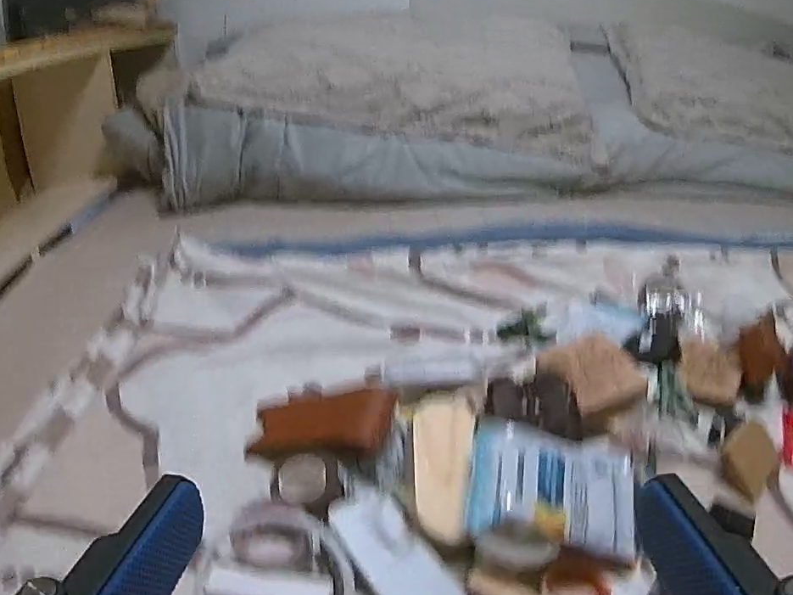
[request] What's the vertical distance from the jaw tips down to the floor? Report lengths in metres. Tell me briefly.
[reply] To bring its tips level with the floor, the hand must descend 0.140 meters.
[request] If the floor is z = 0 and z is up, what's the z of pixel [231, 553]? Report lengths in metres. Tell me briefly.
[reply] Relative to the floor, the height of pixel [231, 553] is 0.016 meters.
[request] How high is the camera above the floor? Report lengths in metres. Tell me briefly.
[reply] The camera is 0.242 meters above the floor.
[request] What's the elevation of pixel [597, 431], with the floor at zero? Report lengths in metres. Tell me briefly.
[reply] Measured up from the floor, pixel [597, 431] is at 0.000 meters.
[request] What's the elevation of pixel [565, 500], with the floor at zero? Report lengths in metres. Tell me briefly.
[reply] Pixel [565, 500] is 0.031 meters above the floor.
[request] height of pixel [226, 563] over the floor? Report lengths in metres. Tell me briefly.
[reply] Relative to the floor, the height of pixel [226, 563] is 0.015 meters.
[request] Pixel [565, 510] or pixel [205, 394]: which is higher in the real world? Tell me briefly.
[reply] Of pixel [565, 510] and pixel [205, 394], pixel [565, 510] is higher.
